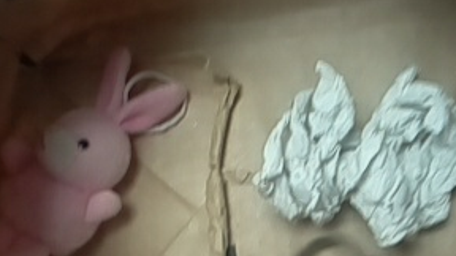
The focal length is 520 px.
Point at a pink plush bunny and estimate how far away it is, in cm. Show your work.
Location: (57, 193)
Edge pixels: (46, 134), (119, 211)
Size in the image = √((119 − 46)² + (211 − 134)²) = 106 px
Physical size ≈ 4.3 cm
Depth = focal length × physical size / size in the image = 520 × 4.3 / 106 = 21.1 cm
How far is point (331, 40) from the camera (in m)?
0.223
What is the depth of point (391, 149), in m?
0.186
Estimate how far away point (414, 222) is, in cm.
18.9
